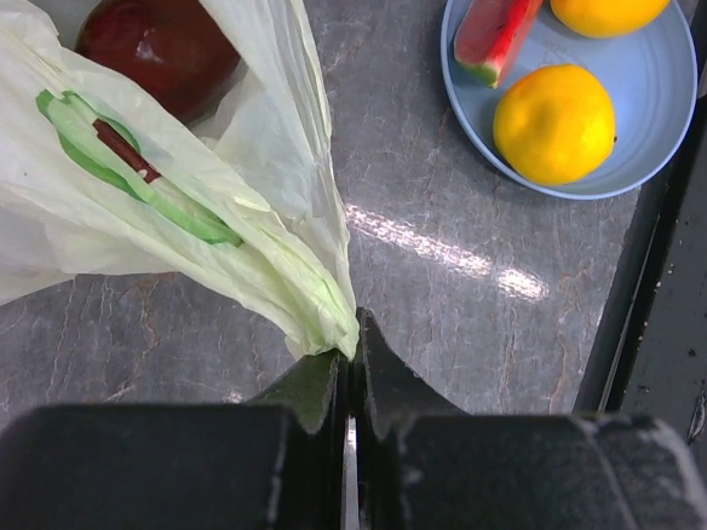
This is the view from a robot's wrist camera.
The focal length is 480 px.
sensor-to-spot at (540, 13) distance: 347 mm
larger camera distance the spot at (174, 359) or the spot at (259, 424): the spot at (174, 359)
less depth (the spot at (653, 333) vs the spot at (281, 264)): the spot at (281, 264)
distance from camera to the spot at (338, 359): 105 mm
d(the spot at (338, 359), the spot at (281, 264)): 27 mm
the spot at (572, 357) camera distance: 346 mm
est. distance the spot at (259, 424) to the spot at (174, 359): 287 mm
Euclidean distance the spot at (540, 13) to the spot at (653, 333): 256 mm
